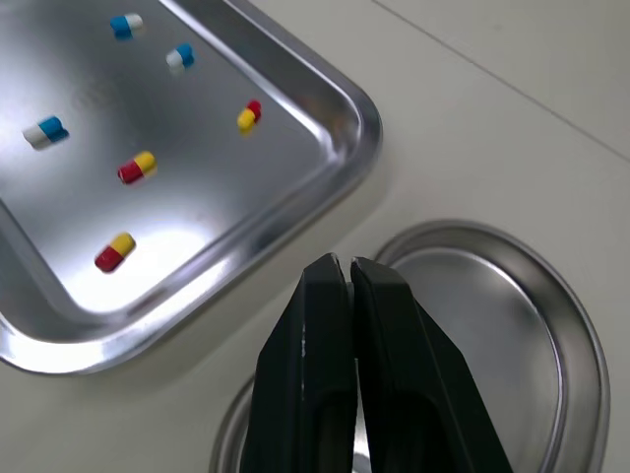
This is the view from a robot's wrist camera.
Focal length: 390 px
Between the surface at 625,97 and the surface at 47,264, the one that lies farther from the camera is the surface at 625,97.
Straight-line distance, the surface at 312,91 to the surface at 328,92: 1.2 centimeters.
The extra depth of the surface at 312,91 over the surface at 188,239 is 3.3 centimeters.
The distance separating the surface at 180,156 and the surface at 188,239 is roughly 5.4 centimeters.
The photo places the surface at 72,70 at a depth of 23.7 centimeters.
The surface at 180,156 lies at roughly 21.5 centimeters from the camera.
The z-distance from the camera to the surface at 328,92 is 21.8 centimeters.
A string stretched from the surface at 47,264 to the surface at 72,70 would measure 13.2 centimeters.
